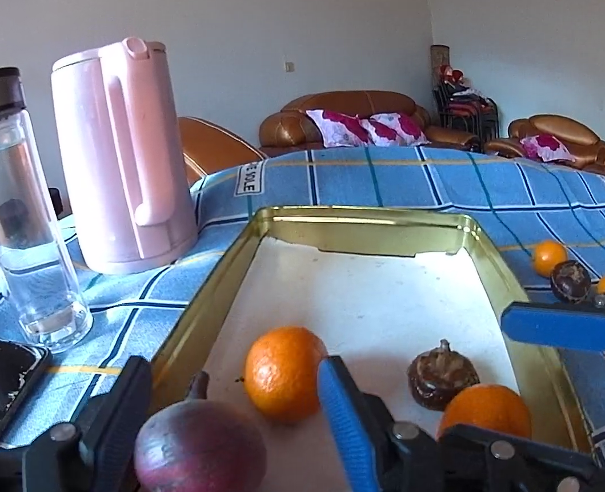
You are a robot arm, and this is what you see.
<question>What is the Euclidean distance between the spot at [406, 120] and the spot at [97, 20], in cm? Leave out the unit.</question>
<answer>260</answer>
<question>How far is the spot at [263, 403] from where the picture was taken, in cm? Leave out the unit.</question>
<answer>15</answer>
<question>Measured from the camera, is the spot at [283, 322] farther than the spot at [406, 120]? Write 1 for yes and 0 for no.</question>
<answer>0</answer>
<question>Give me the depth of the spot at [33, 261]. Answer in cm. Leave out the unit.</question>
<answer>19</answer>
<question>Find which of the spot at [97, 20] and the spot at [280, 95] lies farther from the camera.</question>
<answer>spot at [280, 95]</answer>
